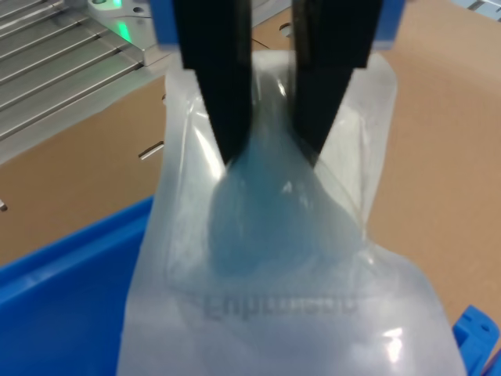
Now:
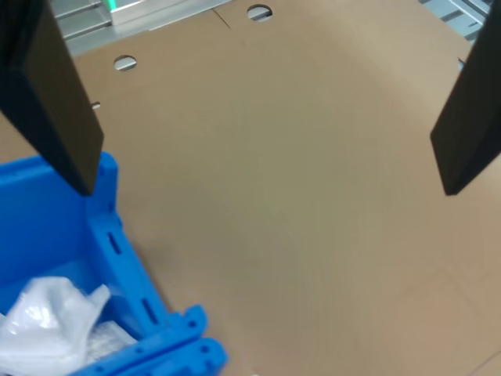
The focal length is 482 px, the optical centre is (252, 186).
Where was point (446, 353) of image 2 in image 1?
out of view
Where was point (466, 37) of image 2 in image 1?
[498, 20]
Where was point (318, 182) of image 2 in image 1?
[437, 175]
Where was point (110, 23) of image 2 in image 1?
[142, 64]
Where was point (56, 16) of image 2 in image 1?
[78, 66]
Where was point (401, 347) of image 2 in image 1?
out of view
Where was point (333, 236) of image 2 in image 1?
[484, 227]
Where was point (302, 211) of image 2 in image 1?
[437, 208]
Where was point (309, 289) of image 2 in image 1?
[489, 288]
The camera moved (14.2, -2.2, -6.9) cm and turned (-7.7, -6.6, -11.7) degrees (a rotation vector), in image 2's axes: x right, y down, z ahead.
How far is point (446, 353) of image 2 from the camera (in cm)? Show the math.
In image 1: out of view, so can't triangulate
Depth by eye: about 37.0 cm
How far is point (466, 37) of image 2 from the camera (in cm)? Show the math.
In image 1: (498, 20)
Lens distortion: small
Without the rotation = (498, 20) rotated by (7.7, 6.6, 11.7) degrees = (629, -4)
Disparity in x = 629 - 466 = 163 px
Pixels from centre = 629 - 252 = 377 px
Depth = (focal length * move right - pixels from centre * move ahead) / disparity = (482 * 14.2 - 377 * (-6.9)) / 163 = (6844.4 - (-2601.3)) / 163 = 9445.7 / 163 = 57.9 cm
